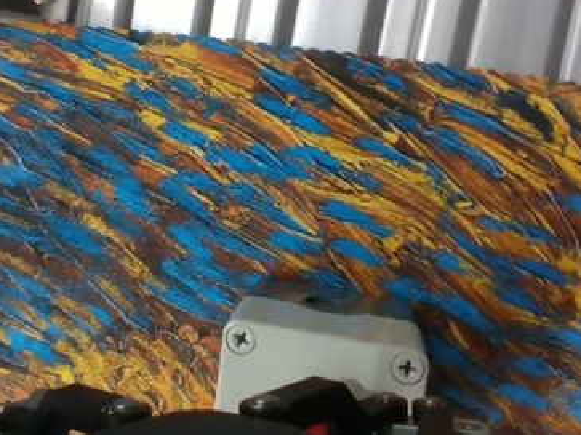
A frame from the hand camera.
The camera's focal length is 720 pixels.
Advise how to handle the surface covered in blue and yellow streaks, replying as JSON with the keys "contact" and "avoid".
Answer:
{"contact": "touch lightly, with slow movements", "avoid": "scraping or dragging hard fingers across the textured surface"}
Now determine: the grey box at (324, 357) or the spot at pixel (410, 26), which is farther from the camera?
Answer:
the spot at pixel (410, 26)
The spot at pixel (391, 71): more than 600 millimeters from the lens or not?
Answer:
nope
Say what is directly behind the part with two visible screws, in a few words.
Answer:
A multicoloured painted-looking surface
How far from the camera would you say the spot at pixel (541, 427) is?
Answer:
~346 millimeters
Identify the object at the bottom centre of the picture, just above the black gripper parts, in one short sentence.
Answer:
It is a light grey box-like casing with a cross-head screw near each upper corner.
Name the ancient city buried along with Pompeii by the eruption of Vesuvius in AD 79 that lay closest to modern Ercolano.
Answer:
Herculaneum
